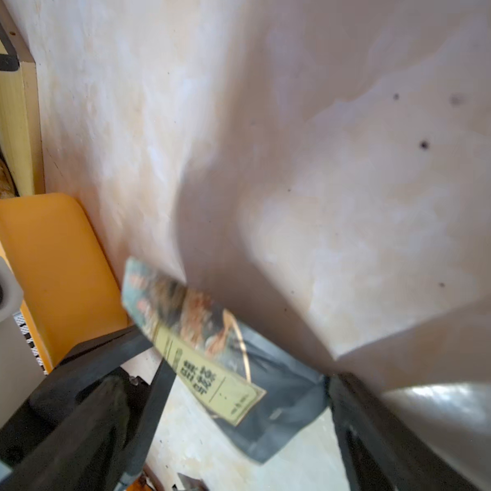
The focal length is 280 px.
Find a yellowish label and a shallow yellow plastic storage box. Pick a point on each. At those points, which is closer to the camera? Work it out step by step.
Yellowish label: at (220, 387), depth ≈ 10.9 cm
Shallow yellow plastic storage box: at (48, 246), depth ≈ 21.6 cm
Comparison: 10.9 < 21.6
Closer: yellowish label
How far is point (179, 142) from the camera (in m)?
0.123
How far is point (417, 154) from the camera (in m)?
0.062
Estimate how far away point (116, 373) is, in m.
0.169
